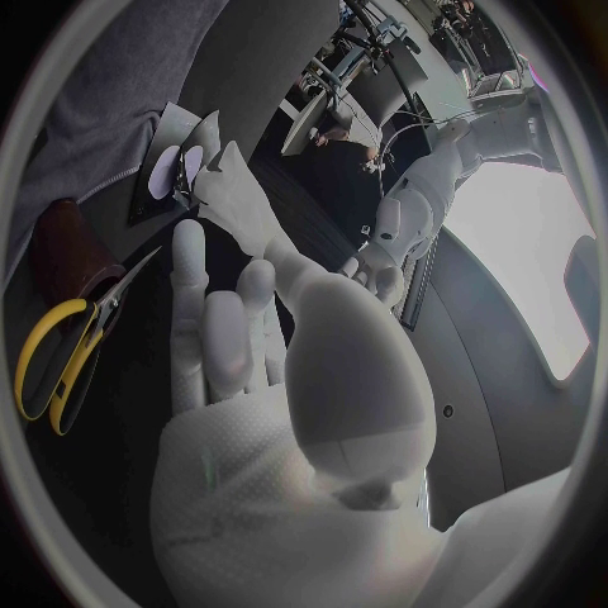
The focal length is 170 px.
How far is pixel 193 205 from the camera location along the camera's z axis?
1.146ft
